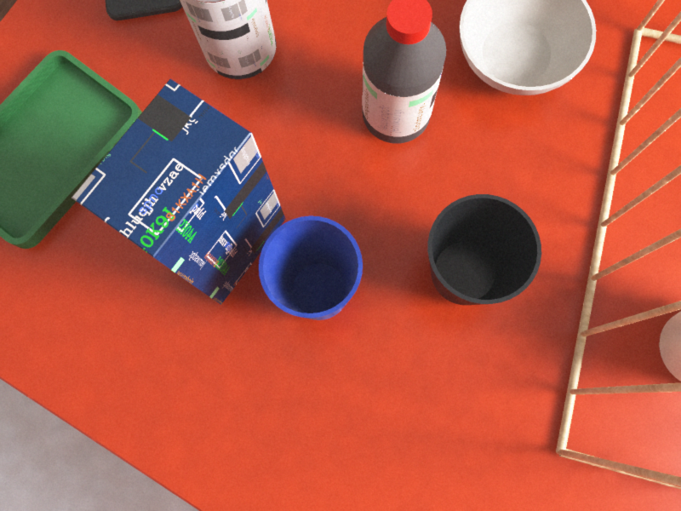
Query: distance from camera to the cup @ column 311, row 267? Give it in centimeters. Format: JSON
Result: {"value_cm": 53.0}
Query: Judge whether the point at column 670, row 29 lies more than 20 cm away from the camera. Format: JSON
Result: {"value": true}
Query: how far away is the point at column 197, row 8 from the camera in this shot
Give it in centimeters. Format: JSON
Result: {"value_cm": 47.0}
